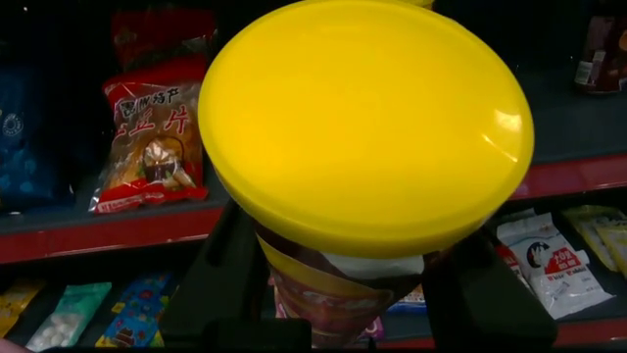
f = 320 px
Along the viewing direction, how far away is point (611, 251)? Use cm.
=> It's 69.2 centimeters away.
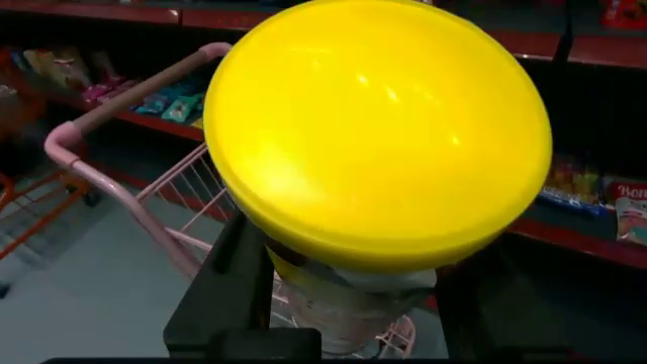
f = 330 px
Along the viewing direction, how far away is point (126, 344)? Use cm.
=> It's 116.2 centimeters away.
